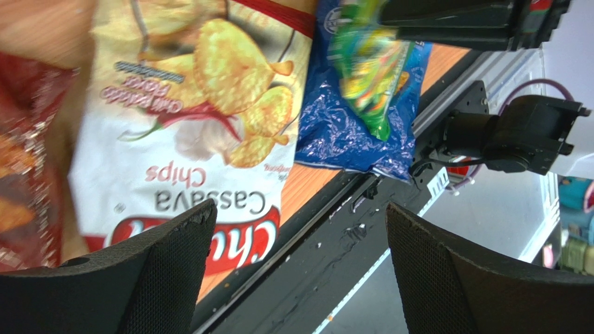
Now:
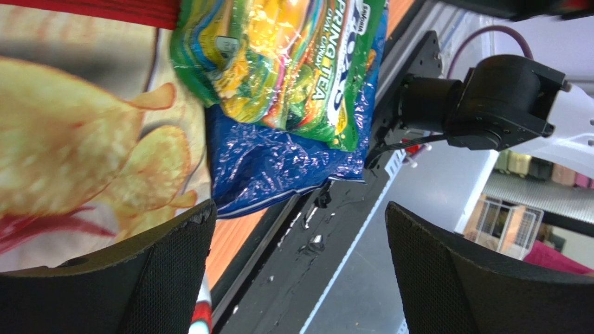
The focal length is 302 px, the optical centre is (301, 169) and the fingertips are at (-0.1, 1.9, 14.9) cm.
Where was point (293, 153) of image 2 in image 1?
[347, 132]
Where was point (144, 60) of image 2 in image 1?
[283, 44]
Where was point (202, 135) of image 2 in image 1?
[300, 100]
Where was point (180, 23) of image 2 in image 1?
[305, 30]
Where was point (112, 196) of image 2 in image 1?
[246, 117]
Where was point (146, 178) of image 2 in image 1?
[264, 115]
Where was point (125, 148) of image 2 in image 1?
[260, 91]
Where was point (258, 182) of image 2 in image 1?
[317, 145]
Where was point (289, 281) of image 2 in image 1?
[332, 255]
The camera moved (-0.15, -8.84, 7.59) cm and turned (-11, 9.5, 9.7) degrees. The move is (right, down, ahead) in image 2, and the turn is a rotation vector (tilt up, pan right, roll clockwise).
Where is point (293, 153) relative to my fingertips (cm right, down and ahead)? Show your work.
In image 1: (347, 132)
Lens distortion: small
Without the rotation = (347, 132) rotated by (11, -9.5, -9.7) degrees = (285, 68)
Shift in y = 68 - 153 = -85 px
Pixels from centre = 68 - 169 = -101 px
Depth = (focal length × move down - pixels from centre × move ahead) / shift = (302 × (-8.84) - (-101) × 7.59) / (-85) = (-2669.68 - (-766.59)) / (-85) = -1903.09 / (-85) = 22.4 cm
Right of the camera = (x - centre x) × depth / focal length = (293 - 301) × 22.4 / 302 = -0.6 cm
Down from the camera = (y - centre y) × depth / focal length = (153 - 169) × 22.4 / 302 = -1.2 cm
Offset = (right, down, depth) - fingertips = (-0.6, -1.2, 22.4) - (-0.1, 1.9, 14.9) = (-0.5, -3.1, 7.5) cm
Would the fingertips close on that exact spot? no
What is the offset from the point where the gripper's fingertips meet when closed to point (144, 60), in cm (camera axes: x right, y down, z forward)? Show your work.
In image 1: (283, 44)
Lens distortion: small
Without the rotation = (283, 44) rotated by (11, -9.5, -9.7) degrees = (198, -26)
Shift in y = -26 - 60 = -86 px
Pixels from centre = -26 - 169 = -195 px
Depth = (focal length × move down - pixels from centre × move ahead) / shift = (302 × (-8.84) - (-195) × 7.59) / (-86) = (-2669.68 - (-1480.05)) / (-86) = -1189.63 / (-86) = 13.8 cm
Right of the camera ≈ -7.3 cm
Down from the camera ≈ -5.1 cm
Offset = (right, down, depth) - fingertips = (-7.3, -5.1, 13.8) - (-0.1, 1.9, 14.9) = (-7.2, -7.0, -1.1) cm
Would the fingertips close on that exact spot? no
